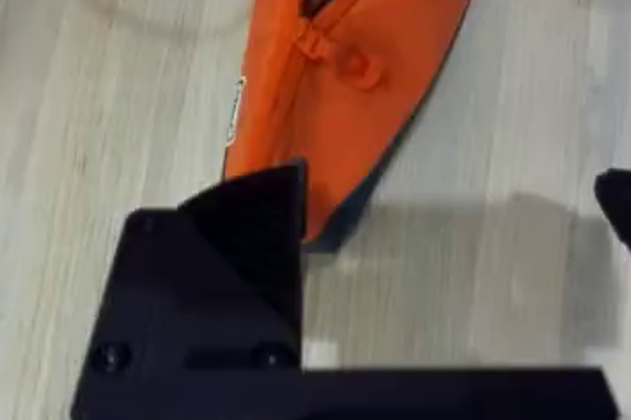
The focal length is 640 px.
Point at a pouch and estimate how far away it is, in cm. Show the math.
Pixel: (344, 57)
Edge pixels: (254, 4), (441, 63)
Span in pixels = √((441 − 254)² + (63 − 4)²) = 196 px
Real span ≈ 10.3 cm
Distance = focal length × real span / span in pixels = 640 × 10.3 / 196 = 33.6 cm
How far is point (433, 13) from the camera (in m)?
0.329
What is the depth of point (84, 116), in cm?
40.2
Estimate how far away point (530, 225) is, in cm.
35.6
